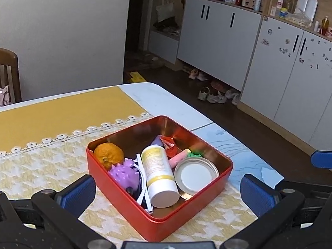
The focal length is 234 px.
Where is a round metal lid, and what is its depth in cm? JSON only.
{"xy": [195, 173], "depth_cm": 38.6}
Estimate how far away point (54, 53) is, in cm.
114.4
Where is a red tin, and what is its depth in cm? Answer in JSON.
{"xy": [186, 212], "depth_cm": 31.8}
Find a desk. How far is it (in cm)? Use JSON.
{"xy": [14, 125], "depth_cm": 45.9}
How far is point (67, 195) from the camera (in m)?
0.100
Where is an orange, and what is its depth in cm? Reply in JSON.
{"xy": [107, 154], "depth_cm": 36.4}
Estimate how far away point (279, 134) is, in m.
2.006
